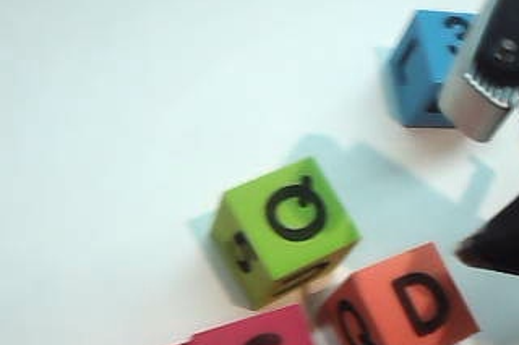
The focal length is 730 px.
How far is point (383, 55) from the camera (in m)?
0.476
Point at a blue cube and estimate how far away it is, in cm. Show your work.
Pixel: (420, 62)
Edges: (413, 125), (435, 12)
Size in pixels = √((435 − 413)² + (125 − 12)²) = 115 px
Physical size ≈ 6.7 cm
Depth = focal length × physical size / size in pixels = 730 × 6.7 / 115 = 42.5 cm
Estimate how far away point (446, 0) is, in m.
0.514
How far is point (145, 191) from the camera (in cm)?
38.7
